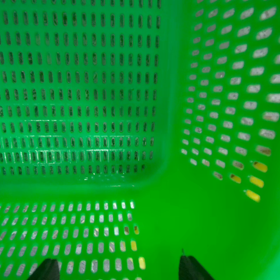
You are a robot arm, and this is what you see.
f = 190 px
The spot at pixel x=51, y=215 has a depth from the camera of 182 mm.
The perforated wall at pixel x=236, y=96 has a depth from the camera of 145 mm.
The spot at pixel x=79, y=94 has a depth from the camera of 188 mm.
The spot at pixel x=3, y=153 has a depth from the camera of 178 mm.
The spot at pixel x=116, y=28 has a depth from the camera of 180 mm.
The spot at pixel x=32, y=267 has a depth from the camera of 138 mm.
